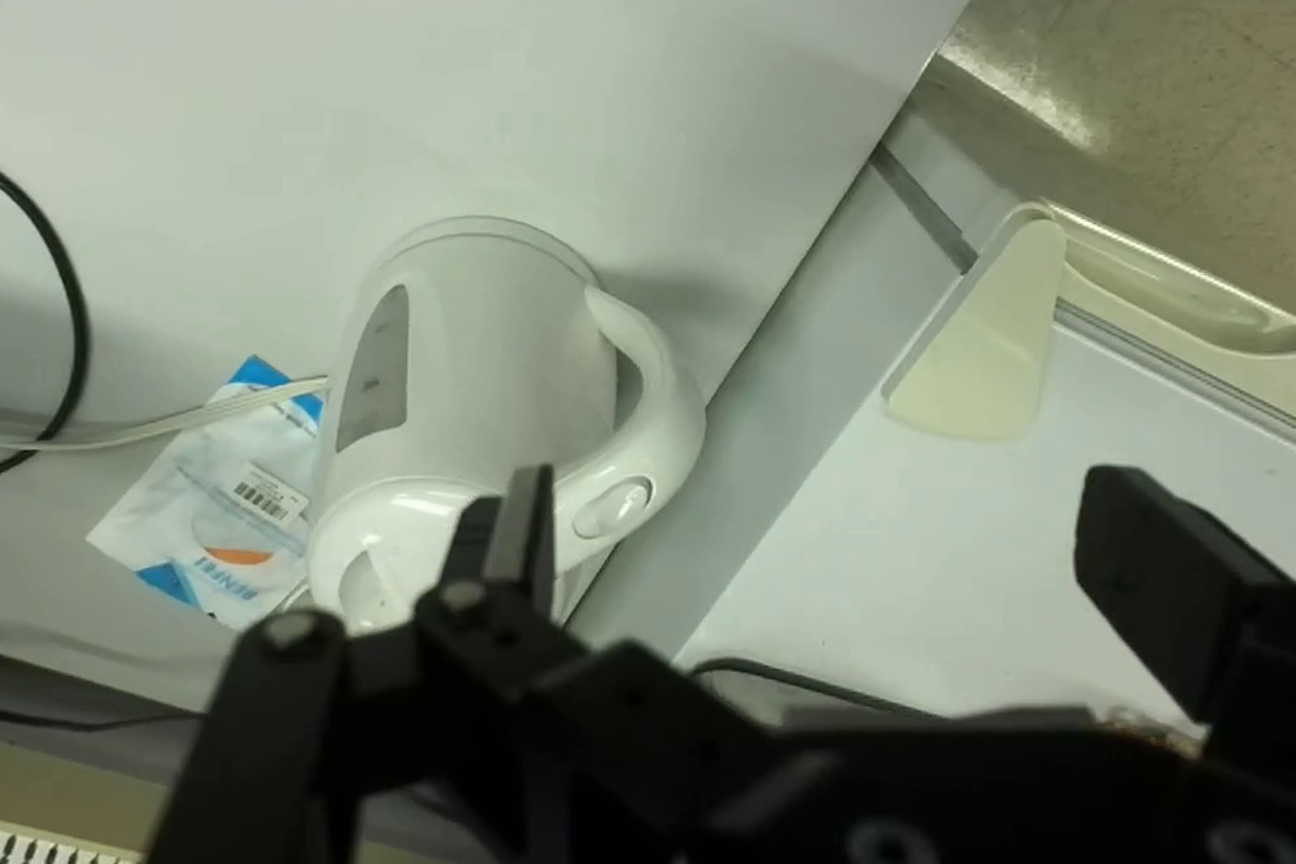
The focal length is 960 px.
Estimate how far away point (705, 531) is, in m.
0.558
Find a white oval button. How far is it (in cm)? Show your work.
Pixel: (612, 509)
Endpoints: (577, 533), (650, 485)
Size in pixels = √((650 − 577)² + (533 − 485)²) = 87 px
Physical size ≈ 3.6 cm
Depth = focal length × physical size / size in pixels = 960 × 3.6 / 87 = 39.7 cm
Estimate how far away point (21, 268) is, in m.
0.570
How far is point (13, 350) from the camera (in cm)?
59.7
